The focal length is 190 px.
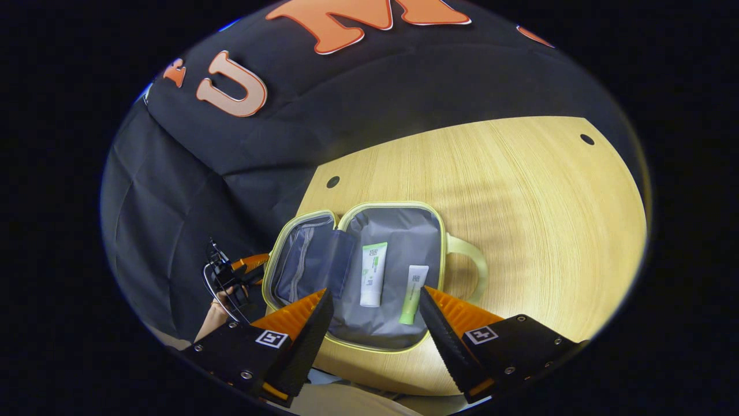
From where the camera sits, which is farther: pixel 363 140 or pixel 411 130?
pixel 363 140

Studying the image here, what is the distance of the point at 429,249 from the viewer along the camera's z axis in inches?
12.57

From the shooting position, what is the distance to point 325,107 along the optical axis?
16.64 inches

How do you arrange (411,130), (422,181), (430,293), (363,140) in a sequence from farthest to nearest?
1. (363,140)
2. (411,130)
3. (422,181)
4. (430,293)

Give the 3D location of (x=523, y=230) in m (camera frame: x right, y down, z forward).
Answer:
(0.281, 0.037, 0.254)

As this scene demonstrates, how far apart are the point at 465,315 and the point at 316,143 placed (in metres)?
0.64

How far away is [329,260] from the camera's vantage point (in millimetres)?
336

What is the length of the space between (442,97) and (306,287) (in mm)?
613

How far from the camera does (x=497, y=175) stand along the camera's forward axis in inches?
13.27

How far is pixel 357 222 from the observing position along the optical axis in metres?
0.41

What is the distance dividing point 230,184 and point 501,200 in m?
0.93

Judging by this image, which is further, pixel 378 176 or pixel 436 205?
pixel 378 176

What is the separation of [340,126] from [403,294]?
518 millimetres

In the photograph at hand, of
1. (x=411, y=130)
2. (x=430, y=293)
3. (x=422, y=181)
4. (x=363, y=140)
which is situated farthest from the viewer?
(x=363, y=140)

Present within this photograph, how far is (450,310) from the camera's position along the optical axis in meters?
0.10

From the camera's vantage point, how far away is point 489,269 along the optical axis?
0.26 meters

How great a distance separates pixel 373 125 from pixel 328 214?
316 mm

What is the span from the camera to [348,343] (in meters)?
0.23

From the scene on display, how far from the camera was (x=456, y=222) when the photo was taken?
339 millimetres

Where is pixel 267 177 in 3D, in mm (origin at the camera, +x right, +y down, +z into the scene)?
(-430, -167, 676)

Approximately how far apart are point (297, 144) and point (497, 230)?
2.119ft

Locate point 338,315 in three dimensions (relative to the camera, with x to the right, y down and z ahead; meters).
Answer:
(-0.064, 0.227, 0.312)

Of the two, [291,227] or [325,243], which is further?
[291,227]
